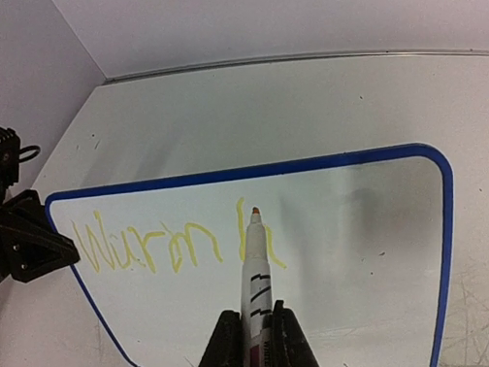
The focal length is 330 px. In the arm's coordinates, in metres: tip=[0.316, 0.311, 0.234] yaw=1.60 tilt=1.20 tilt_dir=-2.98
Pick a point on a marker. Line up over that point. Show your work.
Marker: pixel (256, 296)
Spot straight below the gripper: (331, 363)
Gap right in the picture: about -0.001 m
Gap up in the picture: about 0.008 m
Picture right, in the arm's axes = (cos(yaw), sin(yaw)) = (cos(1.60), sin(1.60)) = (-0.029, 1.000)
Picture up, in the arm's axes = (-sin(yaw), cos(yaw)) = (-1.000, -0.029)
Move = gap right * picture right + gap up * picture up = -0.001 * (-0.029, 1.000) + 0.008 * (-1.000, -0.029) = (-0.008, -0.001) m
New position = tip + move = (0.316, 0.311) + (-0.008, -0.001) = (0.308, 0.310) m
Length of the move = sqrt((-0.008)^2 + (-0.001)^2) = 0.008 m
Already lined up (within 0.02 m)? 0.008 < 0.02, so yes
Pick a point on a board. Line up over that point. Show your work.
Board: pixel (357, 222)
Spot straight below the gripper: (331, 363)
Gap right in the picture: about 0.035 m
Gap up in the picture: about 0.066 m
Picture right, in the arm's axes = (cos(yaw), sin(yaw)) = (cos(1.60), sin(1.60)) = (-0.029, 1.000)
Picture up, in the arm's axes = (-sin(yaw), cos(yaw)) = (-1.000, -0.029)
Move = gap right * picture right + gap up * picture up = 0.035 * (-0.029, 1.000) + 0.066 * (-1.000, -0.029) = (-0.067, 0.033) m
New position = tip + move = (0.316, 0.311) + (-0.067, 0.033) = (0.249, 0.344) m
Length of the move = sqrt((-0.067)^2 + 0.033^2) = 0.075 m
Already lined up (within 0.02 m)? 0.075 >= 0.02, so no
